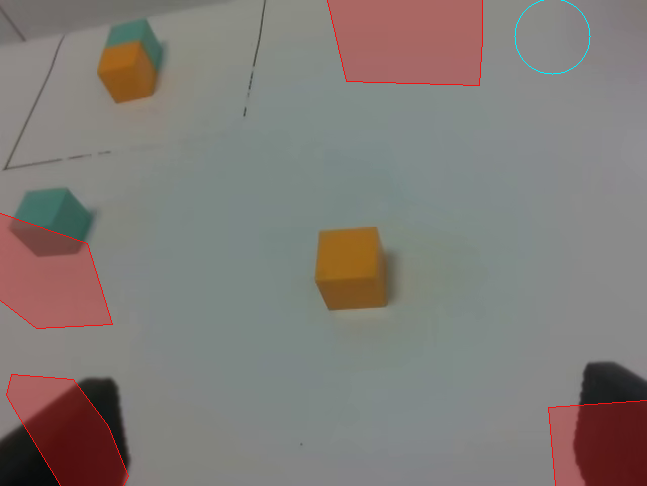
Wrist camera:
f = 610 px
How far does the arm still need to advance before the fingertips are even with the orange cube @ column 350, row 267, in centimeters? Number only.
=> 24.4
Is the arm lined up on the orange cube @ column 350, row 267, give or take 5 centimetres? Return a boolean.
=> false
